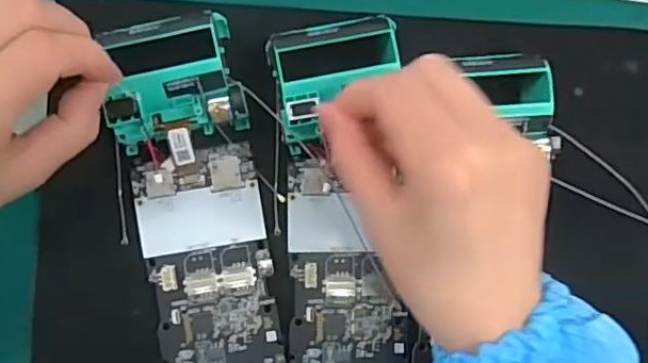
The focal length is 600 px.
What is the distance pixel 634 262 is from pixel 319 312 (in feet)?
0.61

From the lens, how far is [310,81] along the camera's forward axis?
11.89 inches

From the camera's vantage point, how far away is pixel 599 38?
35.7cm

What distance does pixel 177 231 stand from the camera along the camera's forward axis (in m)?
0.33

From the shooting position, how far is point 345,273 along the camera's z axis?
330 mm

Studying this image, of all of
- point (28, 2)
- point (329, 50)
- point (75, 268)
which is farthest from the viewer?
point (75, 268)

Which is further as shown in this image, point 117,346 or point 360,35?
point 117,346

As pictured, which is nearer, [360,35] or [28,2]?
[28,2]

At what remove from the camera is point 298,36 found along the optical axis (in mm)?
309

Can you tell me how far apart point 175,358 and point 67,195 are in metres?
0.11

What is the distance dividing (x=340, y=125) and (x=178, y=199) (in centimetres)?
11.4

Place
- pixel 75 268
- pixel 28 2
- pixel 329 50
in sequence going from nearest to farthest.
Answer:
pixel 28 2 < pixel 329 50 < pixel 75 268

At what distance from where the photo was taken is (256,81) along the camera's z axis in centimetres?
33.8

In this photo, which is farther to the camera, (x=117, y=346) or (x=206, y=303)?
(x=117, y=346)

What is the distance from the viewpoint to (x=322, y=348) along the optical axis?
328 mm

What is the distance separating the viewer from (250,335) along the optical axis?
32.6cm

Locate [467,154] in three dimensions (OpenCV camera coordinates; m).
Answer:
(0.050, -0.009, 0.213)

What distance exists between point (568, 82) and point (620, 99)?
32mm

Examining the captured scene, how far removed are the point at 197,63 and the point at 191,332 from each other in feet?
0.47

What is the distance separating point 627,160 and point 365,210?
0.602 ft

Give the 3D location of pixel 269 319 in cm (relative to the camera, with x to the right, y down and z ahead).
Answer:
(-3.0, 7.6, 32.7)

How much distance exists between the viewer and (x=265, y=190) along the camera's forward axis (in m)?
0.33

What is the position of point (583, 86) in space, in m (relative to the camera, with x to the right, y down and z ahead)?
(0.149, -0.054, 0.352)
